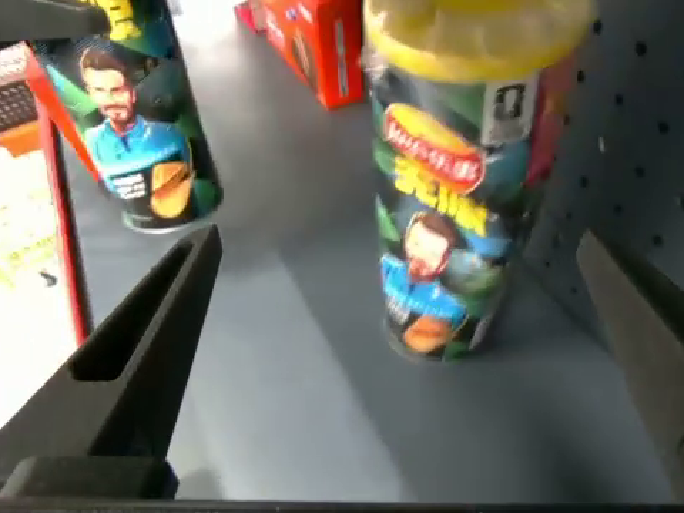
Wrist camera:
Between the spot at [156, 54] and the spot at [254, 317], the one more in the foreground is the spot at [156, 54].
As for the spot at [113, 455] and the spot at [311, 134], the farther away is the spot at [311, 134].
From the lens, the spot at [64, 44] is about 24.2 cm away.
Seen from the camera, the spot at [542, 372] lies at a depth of 29.7 cm.
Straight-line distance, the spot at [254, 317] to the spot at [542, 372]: 20.2 cm.
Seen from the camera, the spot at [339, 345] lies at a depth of 32.3 cm.
